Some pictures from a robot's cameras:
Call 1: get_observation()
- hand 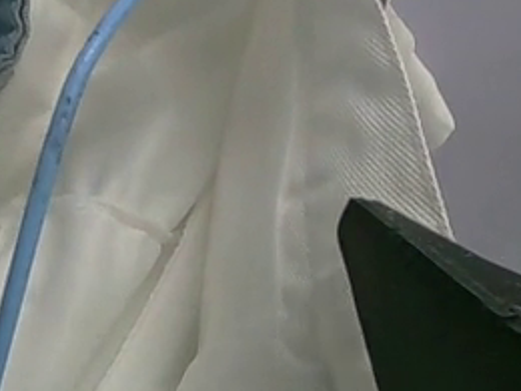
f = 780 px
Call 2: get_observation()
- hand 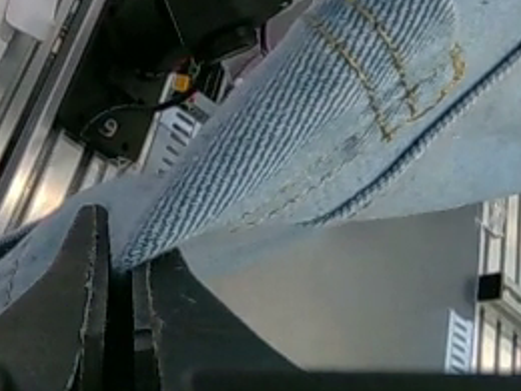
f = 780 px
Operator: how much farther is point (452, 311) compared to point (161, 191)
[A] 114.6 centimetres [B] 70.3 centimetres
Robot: B
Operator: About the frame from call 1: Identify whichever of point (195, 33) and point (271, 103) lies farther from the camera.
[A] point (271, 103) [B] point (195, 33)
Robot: B
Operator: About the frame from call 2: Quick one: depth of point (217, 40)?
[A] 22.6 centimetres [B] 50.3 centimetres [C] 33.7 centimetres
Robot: B
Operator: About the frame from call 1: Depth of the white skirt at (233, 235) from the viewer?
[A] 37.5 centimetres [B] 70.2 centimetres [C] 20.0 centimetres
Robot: C
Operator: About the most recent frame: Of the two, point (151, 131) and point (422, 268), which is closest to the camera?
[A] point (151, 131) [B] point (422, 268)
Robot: A
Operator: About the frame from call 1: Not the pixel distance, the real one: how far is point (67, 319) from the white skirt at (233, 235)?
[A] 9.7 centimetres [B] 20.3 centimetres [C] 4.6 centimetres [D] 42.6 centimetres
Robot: C
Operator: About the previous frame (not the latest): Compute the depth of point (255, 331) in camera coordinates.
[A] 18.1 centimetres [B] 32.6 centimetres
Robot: A
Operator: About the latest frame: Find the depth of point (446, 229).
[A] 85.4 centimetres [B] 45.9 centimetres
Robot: A
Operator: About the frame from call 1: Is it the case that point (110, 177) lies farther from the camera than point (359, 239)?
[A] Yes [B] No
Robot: A
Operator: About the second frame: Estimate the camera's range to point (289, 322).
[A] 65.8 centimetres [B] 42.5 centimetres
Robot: A
